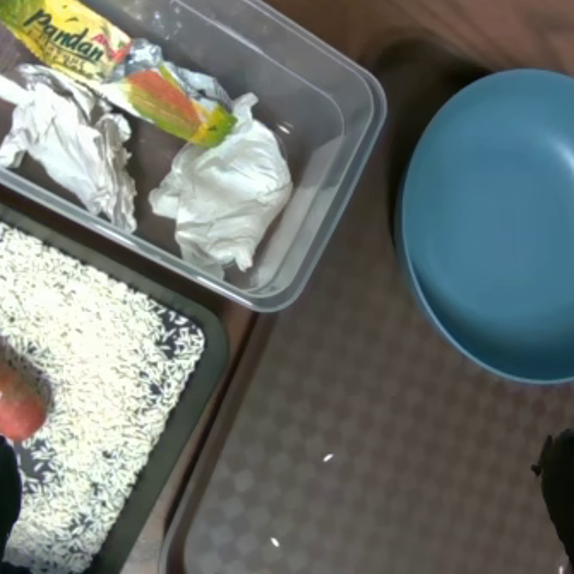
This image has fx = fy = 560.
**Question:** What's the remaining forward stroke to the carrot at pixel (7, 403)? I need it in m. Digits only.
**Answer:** 0.160

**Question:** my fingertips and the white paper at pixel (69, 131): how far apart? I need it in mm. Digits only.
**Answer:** 251

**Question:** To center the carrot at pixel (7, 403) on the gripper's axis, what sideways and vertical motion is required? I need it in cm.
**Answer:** left 14.2 and down 12.2

